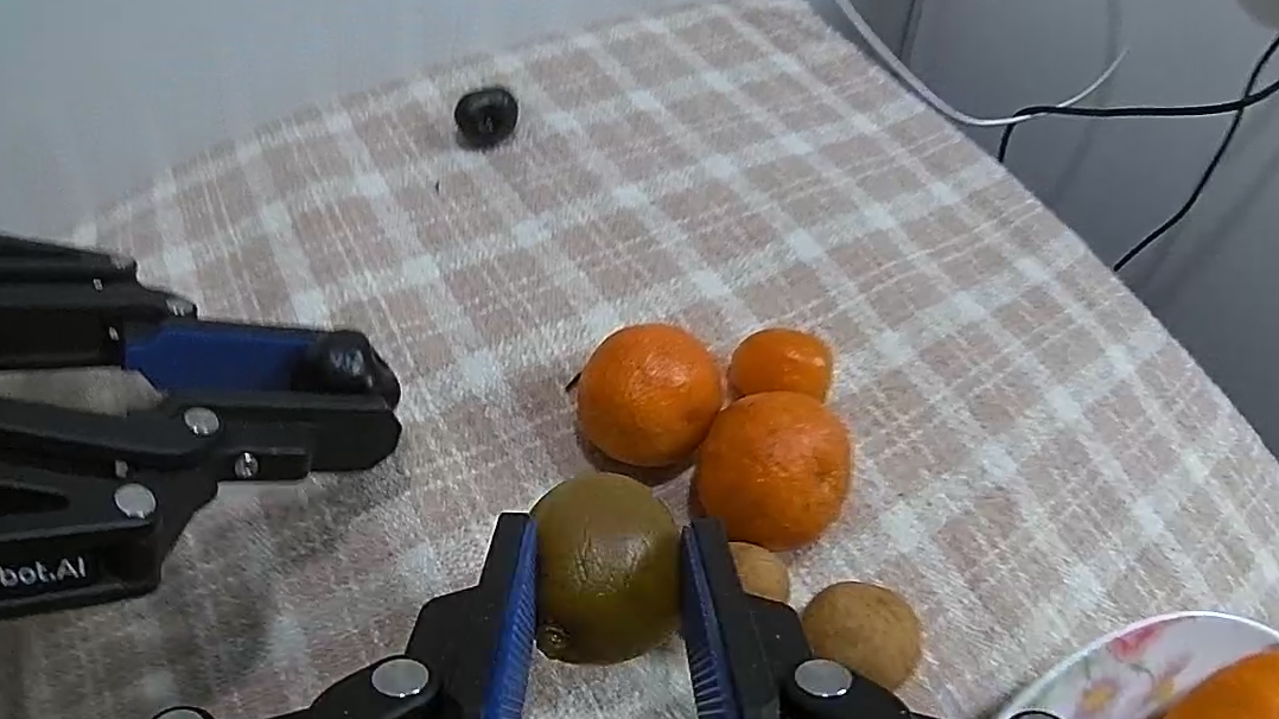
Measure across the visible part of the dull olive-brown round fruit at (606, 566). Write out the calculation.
Real size ≈ 3.5 cm
Opposite edges: (603, 473), (611, 663)
Size in the image = √((611 - 603)² + (663 - 473)²) = 190 px
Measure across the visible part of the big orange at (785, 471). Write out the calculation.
Real size ≈ 3.7 cm
Opposite edges: (701, 447), (848, 490)
Size in the image = √((848 - 701)² + (490 - 447)²) = 153 px
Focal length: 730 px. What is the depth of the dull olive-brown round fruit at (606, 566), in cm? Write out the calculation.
Depth = focal length · real size / size in the image = 730 · 3.5 / 190 = 13.4 cm
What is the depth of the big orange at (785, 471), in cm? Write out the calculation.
Depth = focal length · real size / size in the image = 730 · 3.7 / 153 = 17.7 cm
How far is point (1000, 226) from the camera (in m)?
0.255
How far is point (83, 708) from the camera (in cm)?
13.9
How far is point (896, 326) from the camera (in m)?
0.224
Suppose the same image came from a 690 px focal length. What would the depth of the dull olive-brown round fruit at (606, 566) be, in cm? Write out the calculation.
Depth = focal length · real size / size in the image = 690 · 3.5 / 190 = 12.7 cm
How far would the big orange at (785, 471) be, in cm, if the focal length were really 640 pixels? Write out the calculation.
Depth = focal length · real size / size in the image = 640 · 3.7 / 153 = 15.5 cm
